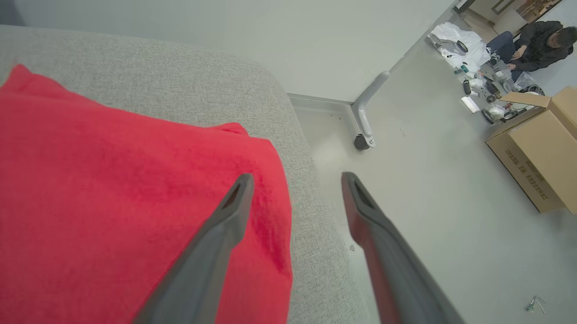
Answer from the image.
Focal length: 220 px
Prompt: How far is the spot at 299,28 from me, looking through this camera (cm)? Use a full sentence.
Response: Measured from the camera, the spot at 299,28 is 58.1 centimeters away.

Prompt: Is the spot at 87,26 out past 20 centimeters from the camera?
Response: Yep

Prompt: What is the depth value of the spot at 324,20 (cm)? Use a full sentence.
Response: The depth of the spot at 324,20 is 58.1 centimeters.

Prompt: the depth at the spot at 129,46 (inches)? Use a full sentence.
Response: The spot at 129,46 lies at roughly 9.9 inches from the camera.

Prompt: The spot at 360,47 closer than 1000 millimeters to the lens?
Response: Yep

